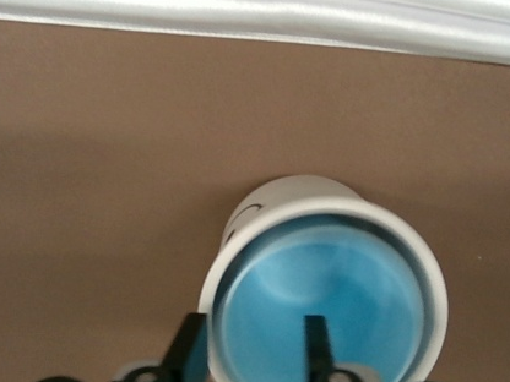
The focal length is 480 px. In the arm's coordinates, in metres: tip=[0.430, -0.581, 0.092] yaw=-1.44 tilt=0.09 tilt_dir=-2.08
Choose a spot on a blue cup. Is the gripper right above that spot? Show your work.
Blue cup: pixel (316, 294)
Spot straight below the gripper: (254, 338)
Offset right in the image ~ 0.026 m
Offset up in the image ~ 0.009 m
Image right, in the arm's axes = (cos(yaw), sin(yaw)) = (cos(-1.44), sin(-1.44)) = (0.130, -0.991)
Image up, in the arm's axes = (-sin(yaw), cos(yaw)) = (0.991, 0.130)
Move = offset right * image right + offset up * image up = 0.026 * (0.130, -0.991) + 0.009 * (0.991, 0.130) = (0.012, -0.025) m
Goal = tip + move = (0.430, -0.581) + (0.012, -0.025) = (0.442, -0.606) m
Distance to move = sqrt(0.012**2 + (-0.025)**2) = 0.028 m
Lined up (within 0.02 m)? 0.028 >= 0.02, so no
